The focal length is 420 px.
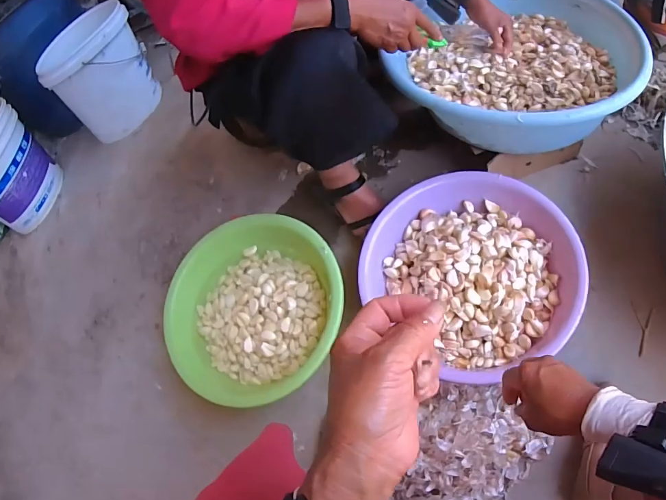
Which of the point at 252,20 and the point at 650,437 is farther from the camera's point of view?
the point at 252,20

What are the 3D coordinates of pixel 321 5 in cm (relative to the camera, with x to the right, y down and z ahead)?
(-3.3, -31.4, 47.6)

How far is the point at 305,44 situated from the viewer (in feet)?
1.50

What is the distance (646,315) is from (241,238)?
0.78 meters

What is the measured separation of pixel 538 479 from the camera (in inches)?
21.80

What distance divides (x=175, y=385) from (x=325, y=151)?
52.8 centimetres

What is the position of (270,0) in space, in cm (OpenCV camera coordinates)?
(-9.4, -30.6, 44.8)

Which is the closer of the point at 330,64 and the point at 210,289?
the point at 330,64

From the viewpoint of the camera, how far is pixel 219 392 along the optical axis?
655 millimetres

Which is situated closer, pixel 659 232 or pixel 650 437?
pixel 650 437

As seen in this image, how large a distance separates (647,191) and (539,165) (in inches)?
9.83

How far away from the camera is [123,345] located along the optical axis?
0.83 meters

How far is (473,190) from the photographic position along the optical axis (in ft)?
2.34

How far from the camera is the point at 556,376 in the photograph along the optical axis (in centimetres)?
32.4

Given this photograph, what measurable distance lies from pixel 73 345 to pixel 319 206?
69.0 cm

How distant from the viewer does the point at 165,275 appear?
34.26 inches

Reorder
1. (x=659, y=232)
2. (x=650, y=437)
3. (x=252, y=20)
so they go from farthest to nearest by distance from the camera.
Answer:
(x=659, y=232) > (x=252, y=20) > (x=650, y=437)

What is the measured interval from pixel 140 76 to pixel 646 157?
1.35m

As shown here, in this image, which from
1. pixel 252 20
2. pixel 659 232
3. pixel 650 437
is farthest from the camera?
pixel 659 232

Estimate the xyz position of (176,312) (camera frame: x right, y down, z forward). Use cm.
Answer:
(-29.4, 10.3, 73.2)

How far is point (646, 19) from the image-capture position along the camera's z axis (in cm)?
79.2

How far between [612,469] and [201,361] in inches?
25.68

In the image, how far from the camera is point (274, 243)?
804 millimetres
